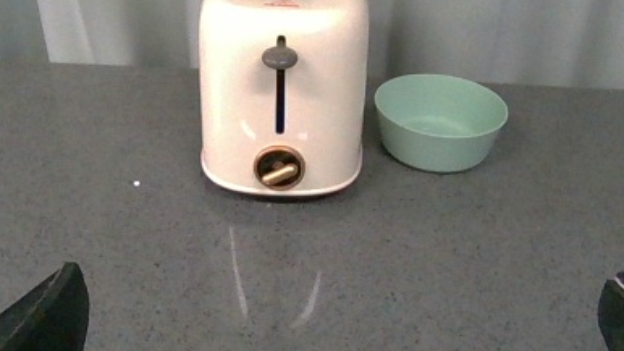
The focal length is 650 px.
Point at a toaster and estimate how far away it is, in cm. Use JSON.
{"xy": [283, 55], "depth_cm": 43.9}
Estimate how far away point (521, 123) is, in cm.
66.3
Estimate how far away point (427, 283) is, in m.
0.46
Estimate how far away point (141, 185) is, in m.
0.56
